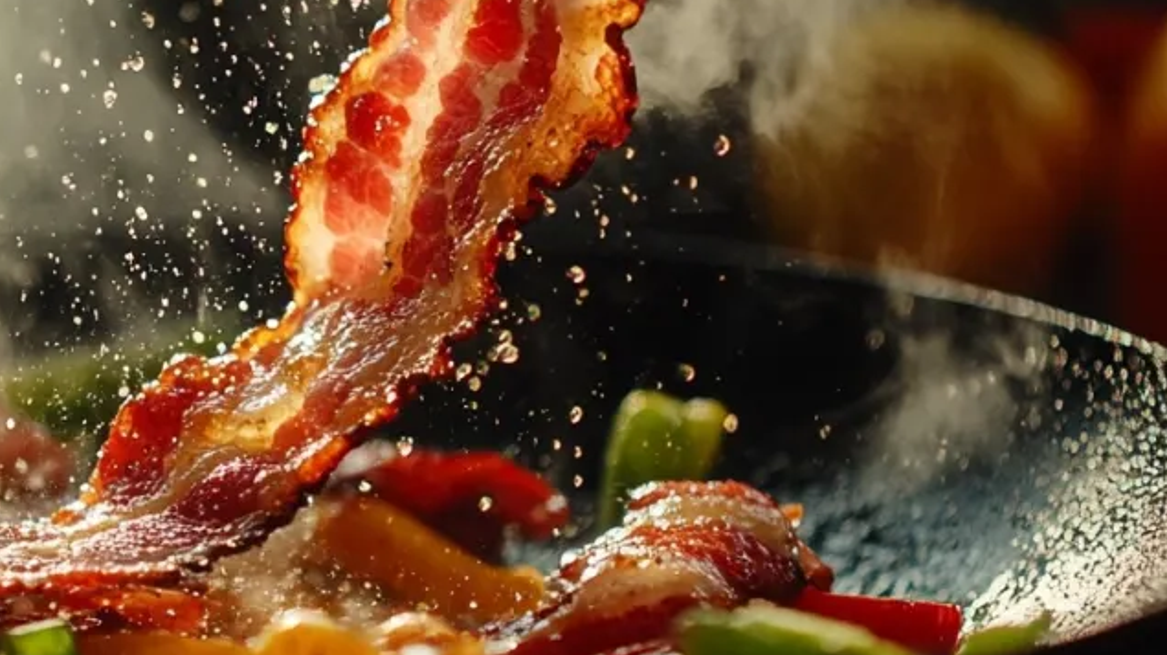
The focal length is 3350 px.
1. distance the bacon being lifted at (360, 217) and the orange vegetable piece at (421, 562)
1. 4.7 centimetres 2. 2.2 centimetres
1.
